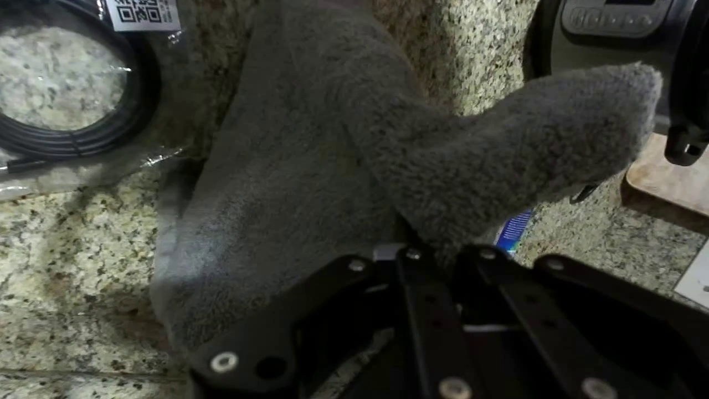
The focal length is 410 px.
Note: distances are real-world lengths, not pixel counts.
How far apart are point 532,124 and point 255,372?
0.111 m

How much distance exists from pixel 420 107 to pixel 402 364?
0.329ft

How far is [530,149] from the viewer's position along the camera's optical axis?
132mm

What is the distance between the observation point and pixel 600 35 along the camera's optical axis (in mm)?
437

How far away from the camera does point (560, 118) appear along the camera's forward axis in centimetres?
13.1

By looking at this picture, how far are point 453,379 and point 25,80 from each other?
1.152ft

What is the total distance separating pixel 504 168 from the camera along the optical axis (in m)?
0.132

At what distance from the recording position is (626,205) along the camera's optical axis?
862mm

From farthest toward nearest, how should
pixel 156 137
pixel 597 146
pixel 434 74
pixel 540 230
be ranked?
1. pixel 540 230
2. pixel 434 74
3. pixel 156 137
4. pixel 597 146

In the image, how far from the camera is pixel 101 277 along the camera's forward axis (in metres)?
0.368

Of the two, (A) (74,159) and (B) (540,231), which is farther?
(B) (540,231)

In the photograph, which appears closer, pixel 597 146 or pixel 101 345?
pixel 597 146

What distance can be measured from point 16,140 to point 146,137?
0.276ft

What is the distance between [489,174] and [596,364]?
0.230 feet

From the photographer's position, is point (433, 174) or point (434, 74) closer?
point (433, 174)

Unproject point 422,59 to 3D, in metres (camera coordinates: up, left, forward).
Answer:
(0.156, -0.072, 0.450)

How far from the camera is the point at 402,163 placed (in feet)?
0.469

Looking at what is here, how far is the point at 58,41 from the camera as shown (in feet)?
0.943

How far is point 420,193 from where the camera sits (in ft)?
0.450

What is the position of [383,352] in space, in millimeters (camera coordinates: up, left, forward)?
(-34, -6, 91)

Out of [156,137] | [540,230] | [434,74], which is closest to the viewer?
[156,137]

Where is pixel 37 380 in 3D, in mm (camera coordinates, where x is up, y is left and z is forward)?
(-124, 220, 280)

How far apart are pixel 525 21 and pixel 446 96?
0.467ft
